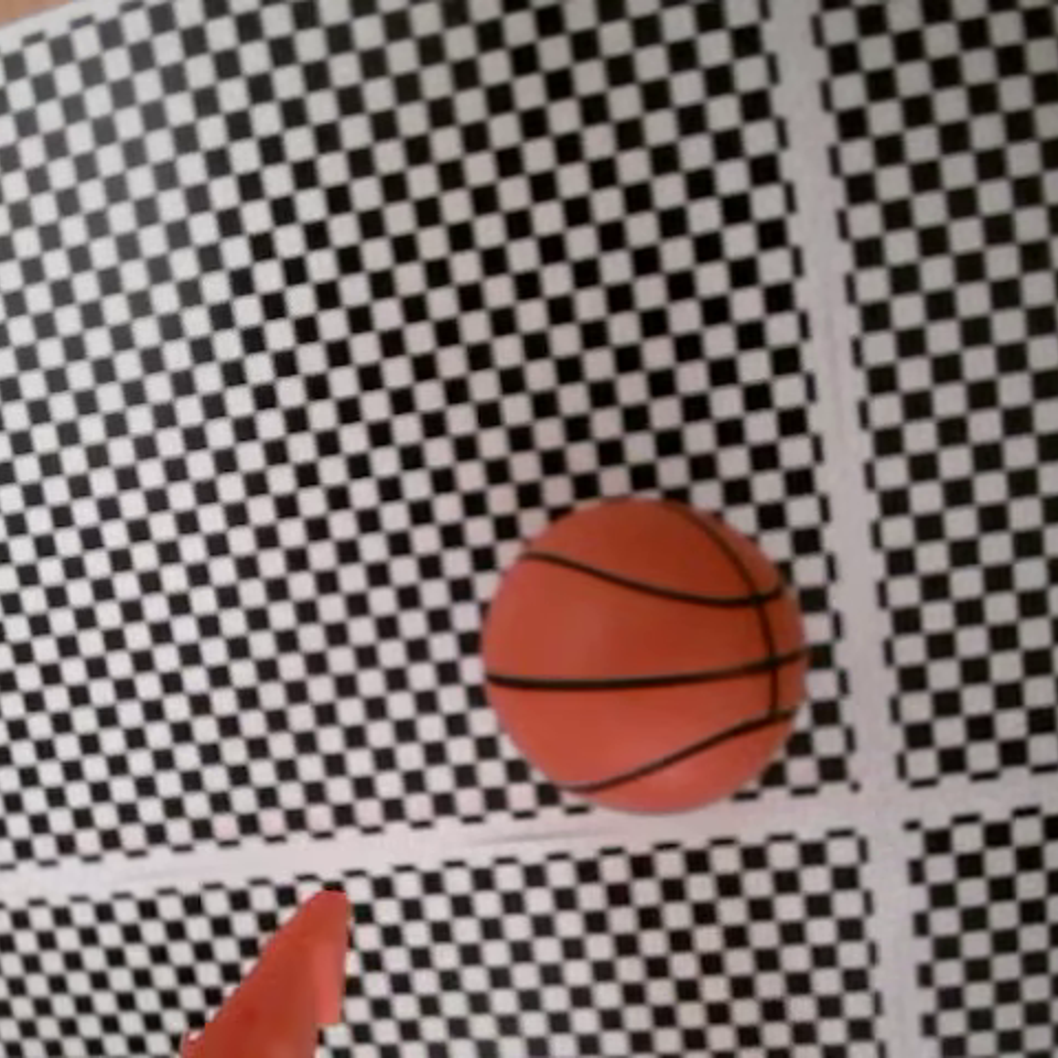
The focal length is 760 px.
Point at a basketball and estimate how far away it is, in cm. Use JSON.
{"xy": [642, 651], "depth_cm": 13.0}
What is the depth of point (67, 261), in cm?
19.7
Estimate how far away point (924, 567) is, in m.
0.180
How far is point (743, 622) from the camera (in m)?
0.130
